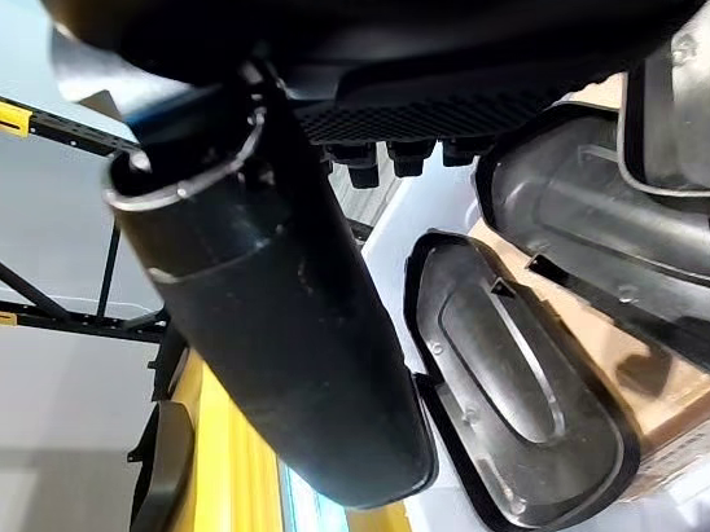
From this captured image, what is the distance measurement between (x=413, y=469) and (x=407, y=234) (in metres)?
0.384

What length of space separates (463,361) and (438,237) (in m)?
0.140

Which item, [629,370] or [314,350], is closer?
[314,350]

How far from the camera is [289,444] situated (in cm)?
7.5

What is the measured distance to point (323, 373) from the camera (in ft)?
0.222

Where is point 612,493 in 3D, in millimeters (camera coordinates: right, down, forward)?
(154, 137, 228)

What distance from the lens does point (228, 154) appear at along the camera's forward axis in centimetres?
5.7

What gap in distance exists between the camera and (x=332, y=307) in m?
0.065

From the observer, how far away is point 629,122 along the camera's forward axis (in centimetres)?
23.0

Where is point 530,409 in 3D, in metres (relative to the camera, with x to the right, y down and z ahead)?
(0.131, 0.107, 0.287)

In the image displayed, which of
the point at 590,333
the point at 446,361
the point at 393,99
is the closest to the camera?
the point at 393,99

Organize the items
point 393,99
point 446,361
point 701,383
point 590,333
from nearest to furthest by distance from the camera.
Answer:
point 393,99 → point 701,383 → point 590,333 → point 446,361

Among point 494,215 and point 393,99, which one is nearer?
point 393,99

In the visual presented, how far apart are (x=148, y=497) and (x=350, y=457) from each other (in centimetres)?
47.6

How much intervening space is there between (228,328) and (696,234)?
27.3 cm

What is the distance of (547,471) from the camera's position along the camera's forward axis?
26.2 centimetres

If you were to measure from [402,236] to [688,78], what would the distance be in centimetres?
28.8

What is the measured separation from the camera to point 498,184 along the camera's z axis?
1.260ft

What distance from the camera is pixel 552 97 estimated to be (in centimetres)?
6.1

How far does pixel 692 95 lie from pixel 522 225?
0.520 feet

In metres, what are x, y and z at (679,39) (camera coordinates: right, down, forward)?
(0.178, -0.124, 0.213)

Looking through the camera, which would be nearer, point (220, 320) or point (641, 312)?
point (220, 320)

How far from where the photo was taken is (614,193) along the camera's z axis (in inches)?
10.77
